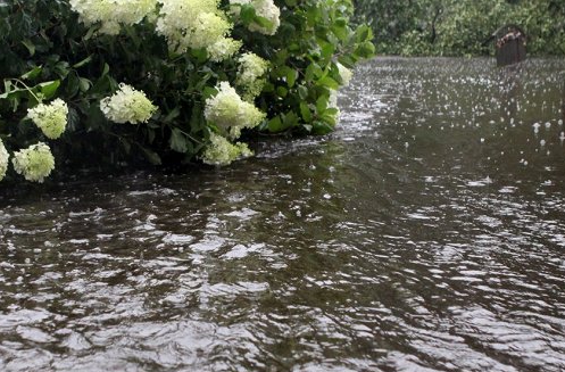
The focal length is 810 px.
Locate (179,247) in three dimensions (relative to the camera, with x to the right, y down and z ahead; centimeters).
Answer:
(-39, 23, 303)

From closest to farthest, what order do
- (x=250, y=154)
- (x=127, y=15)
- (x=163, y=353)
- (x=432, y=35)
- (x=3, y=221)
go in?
(x=163, y=353), (x=3, y=221), (x=127, y=15), (x=250, y=154), (x=432, y=35)

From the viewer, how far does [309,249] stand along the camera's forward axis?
3014 mm

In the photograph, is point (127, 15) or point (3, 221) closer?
point (3, 221)

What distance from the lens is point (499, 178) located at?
452cm

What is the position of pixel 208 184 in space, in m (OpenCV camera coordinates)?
(-0.40, -0.01, 4.28)

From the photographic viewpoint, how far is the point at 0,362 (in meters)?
1.96

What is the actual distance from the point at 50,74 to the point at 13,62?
21 cm

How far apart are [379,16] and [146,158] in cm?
2216

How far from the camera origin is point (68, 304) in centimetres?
237

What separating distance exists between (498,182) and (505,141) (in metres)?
1.66

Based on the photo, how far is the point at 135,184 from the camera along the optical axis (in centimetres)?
427

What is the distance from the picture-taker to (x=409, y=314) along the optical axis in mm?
2343

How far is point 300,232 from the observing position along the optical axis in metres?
3.27

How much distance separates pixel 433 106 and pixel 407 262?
606cm

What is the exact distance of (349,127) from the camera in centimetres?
684

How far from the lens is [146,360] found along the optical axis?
1.99 meters

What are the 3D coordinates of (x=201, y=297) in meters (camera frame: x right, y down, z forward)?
(-0.25, 0.34, 2.46)

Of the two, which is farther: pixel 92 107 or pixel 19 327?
pixel 92 107

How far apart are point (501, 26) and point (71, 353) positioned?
74.5ft

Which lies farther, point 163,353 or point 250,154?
point 250,154

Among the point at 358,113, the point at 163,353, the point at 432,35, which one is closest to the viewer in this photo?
the point at 163,353

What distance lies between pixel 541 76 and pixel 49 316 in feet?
40.8
